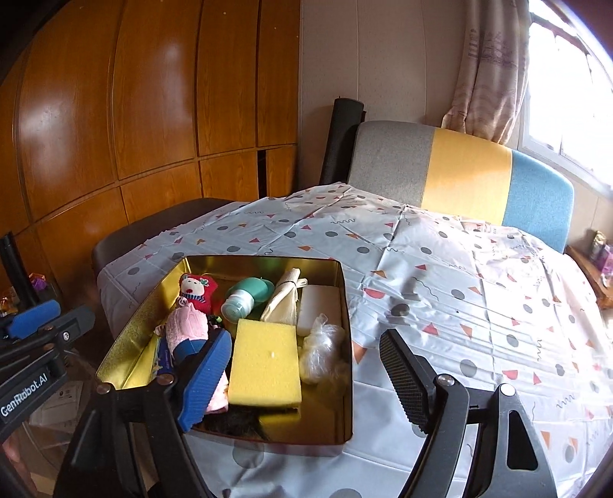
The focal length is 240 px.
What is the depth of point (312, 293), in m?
0.348
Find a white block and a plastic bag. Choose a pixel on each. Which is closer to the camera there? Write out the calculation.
White block: pixel (320, 305), depth ~ 32.7 cm
Plastic bag: pixel (322, 351), depth ~ 23.5 cm
Depths: 23.5 < 32.7
Closer to the camera: plastic bag
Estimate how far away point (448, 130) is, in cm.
78.8
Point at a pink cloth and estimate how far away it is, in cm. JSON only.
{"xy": [187, 329], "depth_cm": 22.4}
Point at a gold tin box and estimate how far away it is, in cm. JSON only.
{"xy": [315, 421], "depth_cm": 20.2}
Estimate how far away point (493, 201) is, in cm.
71.1
